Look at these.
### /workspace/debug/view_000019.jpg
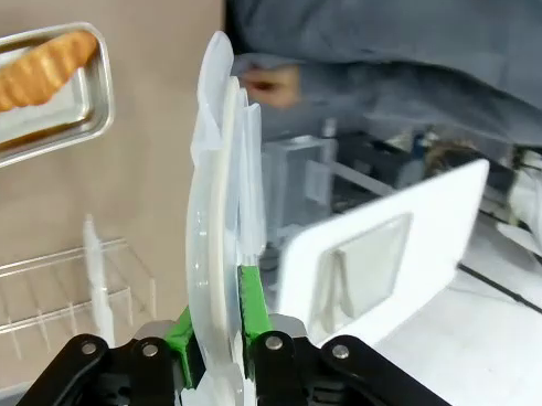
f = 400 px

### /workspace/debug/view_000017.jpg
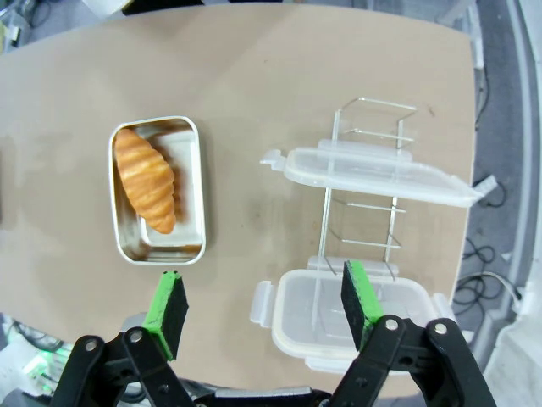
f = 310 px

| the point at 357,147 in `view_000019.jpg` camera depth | 82.6 in. |
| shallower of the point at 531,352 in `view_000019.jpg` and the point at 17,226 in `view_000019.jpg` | The point at 17,226 in `view_000019.jpg`. |
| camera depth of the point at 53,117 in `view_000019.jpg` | 16.0 in. |
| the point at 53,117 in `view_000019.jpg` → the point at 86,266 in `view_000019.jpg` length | 8.0 in. |
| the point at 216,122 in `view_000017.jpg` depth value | 16.2 in. |
